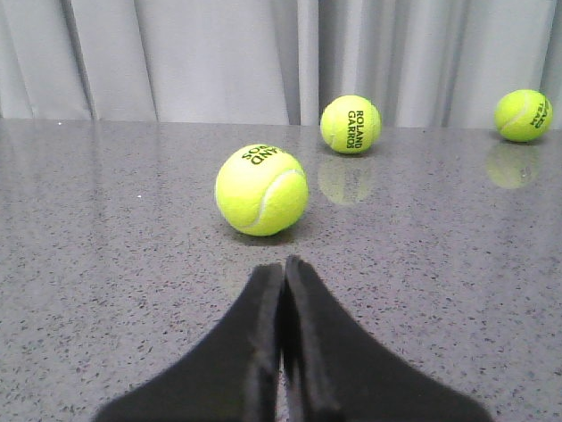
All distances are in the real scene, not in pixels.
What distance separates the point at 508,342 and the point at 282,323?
177mm

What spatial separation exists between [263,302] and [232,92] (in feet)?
1.912

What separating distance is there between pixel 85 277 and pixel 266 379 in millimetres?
246

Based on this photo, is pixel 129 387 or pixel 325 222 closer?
pixel 129 387

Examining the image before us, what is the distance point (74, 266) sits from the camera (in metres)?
0.299

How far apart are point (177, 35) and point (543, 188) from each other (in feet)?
1.632

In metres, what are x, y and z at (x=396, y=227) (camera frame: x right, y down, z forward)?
(0.092, 0.013, 0.350)

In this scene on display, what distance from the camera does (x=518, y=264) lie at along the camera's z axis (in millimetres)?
299

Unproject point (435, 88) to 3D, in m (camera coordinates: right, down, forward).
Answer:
(0.225, -0.178, 0.631)

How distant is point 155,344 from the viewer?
0.756ft

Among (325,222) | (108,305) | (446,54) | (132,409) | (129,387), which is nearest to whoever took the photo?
(132,409)

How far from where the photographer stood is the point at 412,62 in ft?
2.002

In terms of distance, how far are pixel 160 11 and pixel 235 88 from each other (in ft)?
0.476

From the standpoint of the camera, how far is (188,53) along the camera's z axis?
0.622 meters

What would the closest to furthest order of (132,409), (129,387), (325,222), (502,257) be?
(132,409) → (129,387) → (502,257) → (325,222)

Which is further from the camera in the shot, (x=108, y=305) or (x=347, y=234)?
(x=347, y=234)

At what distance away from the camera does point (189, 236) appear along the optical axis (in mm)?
336

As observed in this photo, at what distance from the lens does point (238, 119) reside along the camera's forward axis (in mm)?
657

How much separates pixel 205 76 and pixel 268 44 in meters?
0.103

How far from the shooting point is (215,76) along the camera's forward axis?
63.3 centimetres

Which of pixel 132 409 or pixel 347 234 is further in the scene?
pixel 347 234

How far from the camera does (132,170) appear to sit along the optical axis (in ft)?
1.547

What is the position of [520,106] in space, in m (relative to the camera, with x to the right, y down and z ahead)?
(0.294, -0.128, 0.534)
